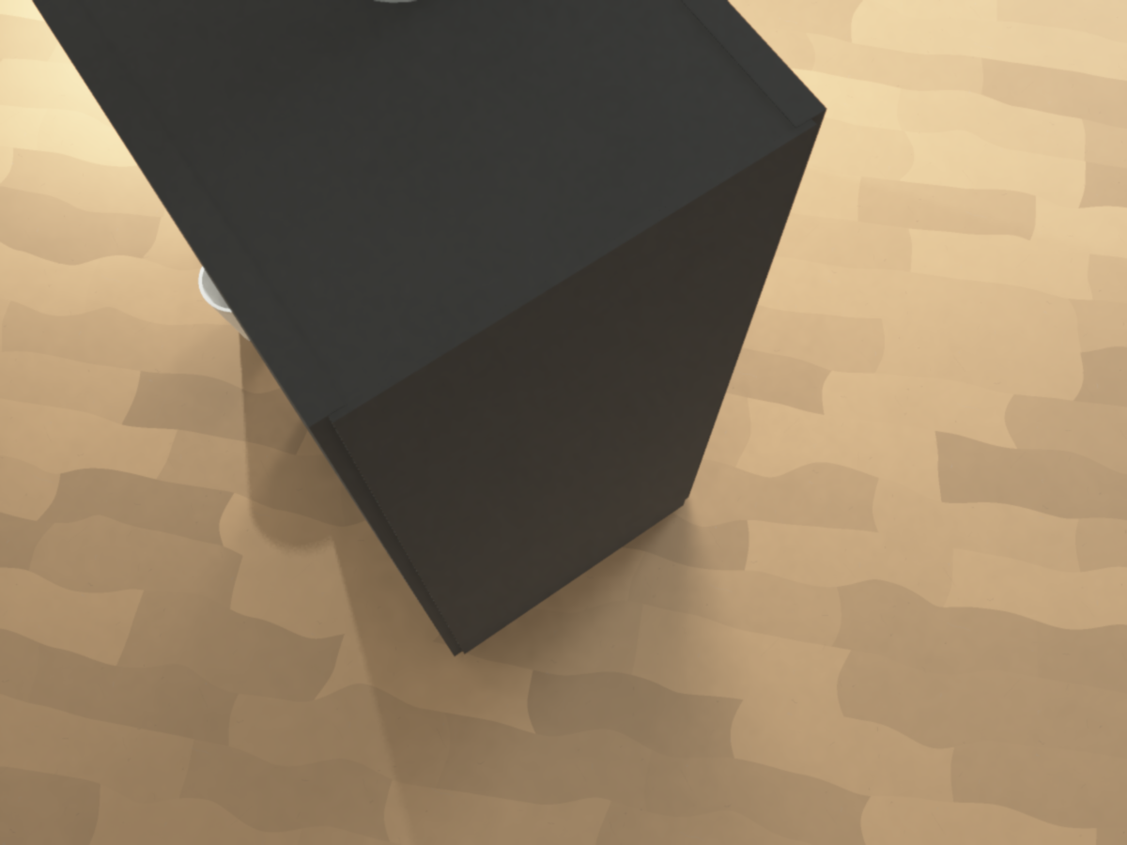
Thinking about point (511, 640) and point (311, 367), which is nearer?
point (311, 367)

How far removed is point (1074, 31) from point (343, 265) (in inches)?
43.02

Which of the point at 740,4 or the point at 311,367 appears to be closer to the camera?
the point at 311,367

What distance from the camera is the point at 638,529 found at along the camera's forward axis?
3.362 ft

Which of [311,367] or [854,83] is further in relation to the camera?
[854,83]

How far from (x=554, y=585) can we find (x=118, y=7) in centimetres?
62.5

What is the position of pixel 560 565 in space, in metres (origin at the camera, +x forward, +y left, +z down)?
(0.948, 0.003, 0.121)

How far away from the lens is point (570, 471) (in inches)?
28.44

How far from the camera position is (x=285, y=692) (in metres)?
1.006

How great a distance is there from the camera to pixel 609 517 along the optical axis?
35.77 inches

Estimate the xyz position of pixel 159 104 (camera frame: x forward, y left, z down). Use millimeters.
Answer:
(499, 180, -142)

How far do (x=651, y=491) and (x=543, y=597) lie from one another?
0.550 ft

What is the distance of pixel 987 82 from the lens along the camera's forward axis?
1.231 metres

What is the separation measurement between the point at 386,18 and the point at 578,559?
55.6 centimetres

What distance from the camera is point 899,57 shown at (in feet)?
4.076

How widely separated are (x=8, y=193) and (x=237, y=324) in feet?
1.098

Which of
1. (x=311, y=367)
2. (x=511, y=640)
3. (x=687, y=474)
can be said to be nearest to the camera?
(x=311, y=367)

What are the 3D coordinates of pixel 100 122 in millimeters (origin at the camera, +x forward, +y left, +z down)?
(1217, 503, -326)

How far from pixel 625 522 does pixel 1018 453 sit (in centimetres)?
40.8

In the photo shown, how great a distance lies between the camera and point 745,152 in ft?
1.606

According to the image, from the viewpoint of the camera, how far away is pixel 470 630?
37.23 inches

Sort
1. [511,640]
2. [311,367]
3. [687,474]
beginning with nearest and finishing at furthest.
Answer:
[311,367]
[687,474]
[511,640]

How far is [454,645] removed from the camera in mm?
973
